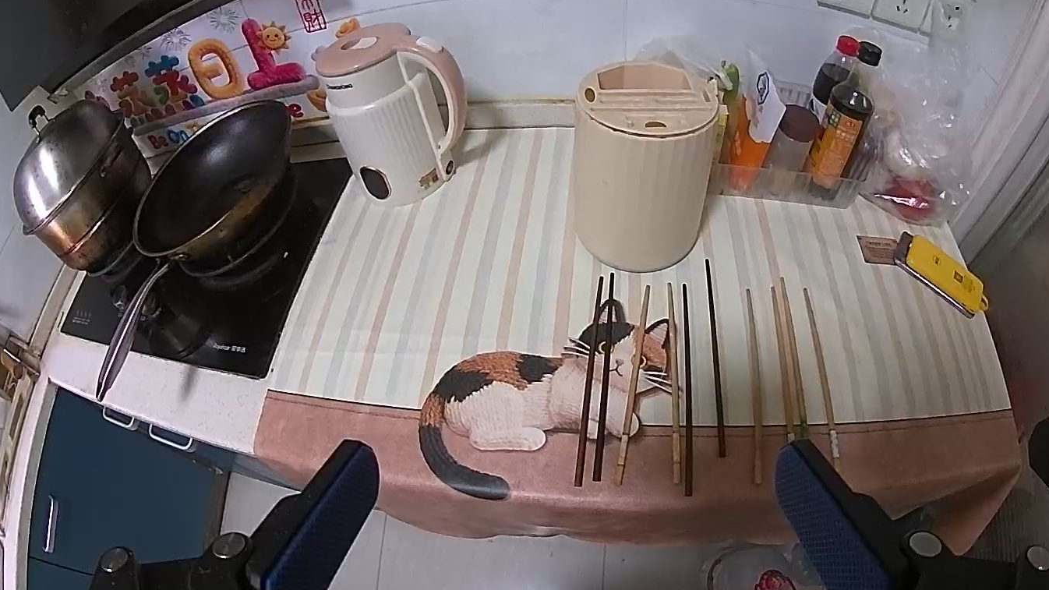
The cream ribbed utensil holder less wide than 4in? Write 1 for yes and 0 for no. 0
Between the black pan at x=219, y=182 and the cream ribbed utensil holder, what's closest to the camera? cream ribbed utensil holder
